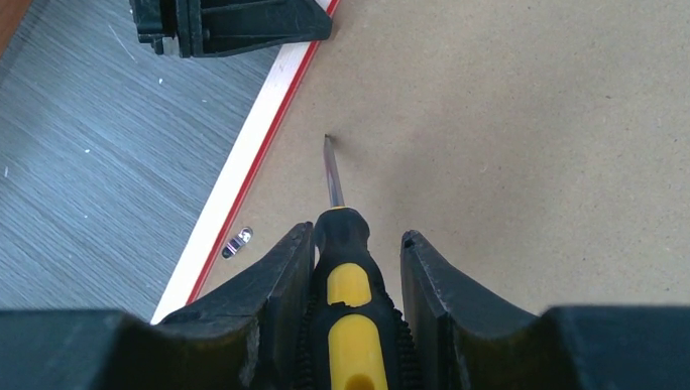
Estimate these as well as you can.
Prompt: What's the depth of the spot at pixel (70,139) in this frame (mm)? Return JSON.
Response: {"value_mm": 314}

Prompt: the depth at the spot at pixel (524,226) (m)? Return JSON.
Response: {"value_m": 0.231}

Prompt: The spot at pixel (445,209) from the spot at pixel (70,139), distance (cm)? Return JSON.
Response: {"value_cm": 26.4}

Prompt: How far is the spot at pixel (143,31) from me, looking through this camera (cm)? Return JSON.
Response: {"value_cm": 19.1}

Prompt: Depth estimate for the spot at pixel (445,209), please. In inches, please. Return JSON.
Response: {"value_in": 9.5}

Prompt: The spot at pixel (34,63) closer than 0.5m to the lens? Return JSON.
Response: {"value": true}

